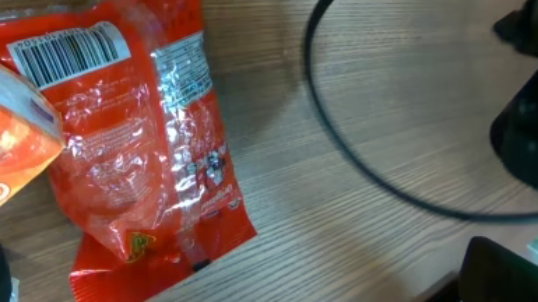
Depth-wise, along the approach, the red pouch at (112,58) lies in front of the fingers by 108 mm.
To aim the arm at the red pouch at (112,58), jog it 51 mm to the left and 5 mm up.
